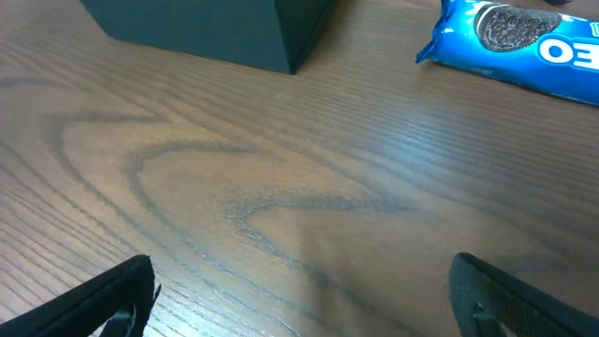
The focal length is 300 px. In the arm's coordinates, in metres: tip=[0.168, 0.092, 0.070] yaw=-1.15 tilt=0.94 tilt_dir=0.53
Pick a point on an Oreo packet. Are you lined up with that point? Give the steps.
Oreo packet: at (527, 46)
Going straight down, the gripper lands at: (319, 303)
Gap right in the picture ≈ 0.136 m
Gap up in the picture ≈ 0.141 m
Picture right, in the arm's axes = (cos(yaw), sin(yaw)) = (cos(-1.15), sin(-1.15)) = (0.408, -0.913)
Picture up, in the arm's axes = (-sin(yaw), cos(yaw)) = (0.913, 0.408)
Move = gap right × picture right + gap up × picture up = 0.136 × (0.408, -0.913) + 0.141 × (0.913, 0.408) = (0.184, -0.067) m
Target = tip + move = (0.168, 0.092) + (0.184, -0.067) = (0.352, 0.025) m
Length of the move = √(0.184² + (-0.067)²) = 0.196 m
Lined up (within 0.02 m)? 0.196 ≥ 0.02, so no
